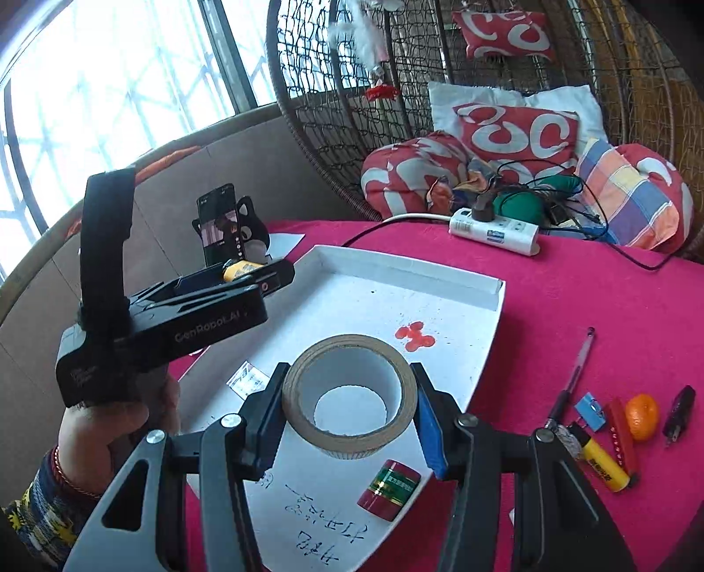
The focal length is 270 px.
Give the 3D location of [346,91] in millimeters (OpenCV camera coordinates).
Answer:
(-10, -527, 547)

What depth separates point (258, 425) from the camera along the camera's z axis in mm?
74

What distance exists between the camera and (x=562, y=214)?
382 millimetres

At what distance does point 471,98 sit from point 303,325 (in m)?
0.819

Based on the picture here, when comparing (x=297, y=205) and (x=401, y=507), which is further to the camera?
(x=297, y=205)

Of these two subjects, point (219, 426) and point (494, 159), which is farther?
point (494, 159)

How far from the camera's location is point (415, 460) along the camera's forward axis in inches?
6.79

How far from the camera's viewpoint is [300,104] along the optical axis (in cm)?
45.5

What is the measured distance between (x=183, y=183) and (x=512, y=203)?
0.630 metres

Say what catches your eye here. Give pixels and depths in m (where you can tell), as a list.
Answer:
- red stain (414, 337): 0.259 m
- red cylinder (388, 489): 0.141 m
- magenta cloth (594, 299)
- brown tape roll (350, 396): 0.230 m

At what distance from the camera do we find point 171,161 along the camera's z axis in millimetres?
400

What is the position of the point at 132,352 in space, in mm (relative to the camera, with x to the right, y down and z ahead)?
(-95, 24, 88)

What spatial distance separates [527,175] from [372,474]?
72.6 centimetres

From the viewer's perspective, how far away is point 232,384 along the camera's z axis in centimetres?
23.1

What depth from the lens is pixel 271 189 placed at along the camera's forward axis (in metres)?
0.631

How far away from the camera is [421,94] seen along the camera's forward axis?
659 mm

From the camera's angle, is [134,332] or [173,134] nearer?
[134,332]

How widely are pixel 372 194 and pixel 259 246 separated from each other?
21.8 centimetres
